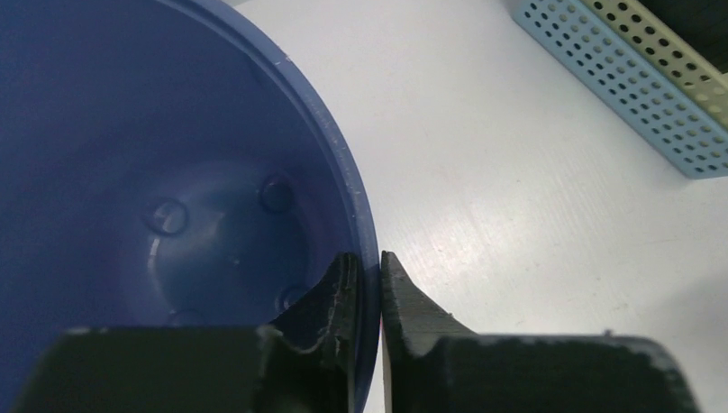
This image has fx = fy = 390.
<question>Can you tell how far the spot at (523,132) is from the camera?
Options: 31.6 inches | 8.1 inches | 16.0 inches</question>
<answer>16.0 inches</answer>
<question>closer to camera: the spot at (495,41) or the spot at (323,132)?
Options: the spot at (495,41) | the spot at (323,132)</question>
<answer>the spot at (323,132)</answer>
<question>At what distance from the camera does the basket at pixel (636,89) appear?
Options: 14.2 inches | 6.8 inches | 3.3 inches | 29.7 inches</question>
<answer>14.2 inches</answer>
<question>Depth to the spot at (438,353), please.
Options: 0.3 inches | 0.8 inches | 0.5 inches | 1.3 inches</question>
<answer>1.3 inches</answer>
